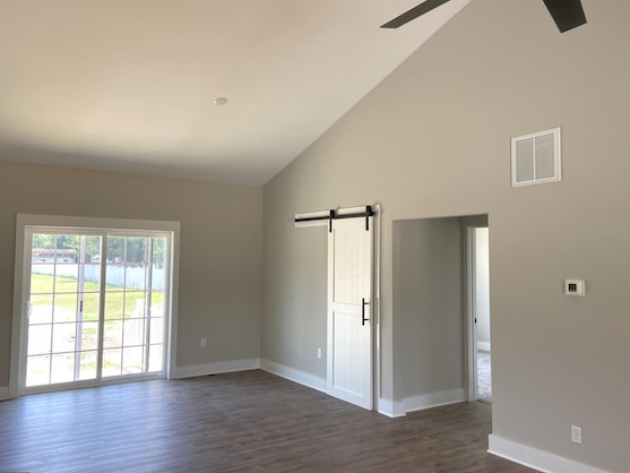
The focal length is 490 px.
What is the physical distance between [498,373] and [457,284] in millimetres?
1723

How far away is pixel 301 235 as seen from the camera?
261 inches

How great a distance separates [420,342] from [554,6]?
3.80m

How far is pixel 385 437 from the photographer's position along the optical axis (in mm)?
4549

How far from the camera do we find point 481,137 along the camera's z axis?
4405 mm

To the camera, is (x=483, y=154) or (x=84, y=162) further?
(x=84, y=162)

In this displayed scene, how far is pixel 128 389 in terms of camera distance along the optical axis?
5997 millimetres

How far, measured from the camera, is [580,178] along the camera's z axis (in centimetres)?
369

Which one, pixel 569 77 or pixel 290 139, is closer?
pixel 569 77

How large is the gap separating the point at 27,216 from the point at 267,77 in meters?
3.28

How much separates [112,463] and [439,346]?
11.5ft

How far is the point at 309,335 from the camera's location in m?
6.41

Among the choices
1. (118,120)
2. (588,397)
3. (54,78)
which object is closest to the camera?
(588,397)

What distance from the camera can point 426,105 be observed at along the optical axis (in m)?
4.93

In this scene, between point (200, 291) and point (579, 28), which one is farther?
point (200, 291)

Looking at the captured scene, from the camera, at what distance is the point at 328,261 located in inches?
238

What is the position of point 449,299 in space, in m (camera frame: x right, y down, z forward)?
(1.55, 0.72, 5.74)

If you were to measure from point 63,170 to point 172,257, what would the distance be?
5.65 feet

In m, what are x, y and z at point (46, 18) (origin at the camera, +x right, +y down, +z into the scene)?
(-2.02, -1.64, 3.64)

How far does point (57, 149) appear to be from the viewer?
5.51 meters

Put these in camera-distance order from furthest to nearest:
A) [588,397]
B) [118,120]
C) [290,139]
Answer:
[290,139] > [118,120] > [588,397]

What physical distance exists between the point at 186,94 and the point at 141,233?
94.1 inches

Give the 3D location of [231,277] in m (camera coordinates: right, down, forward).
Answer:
(-1.22, 0.60, 7.13)
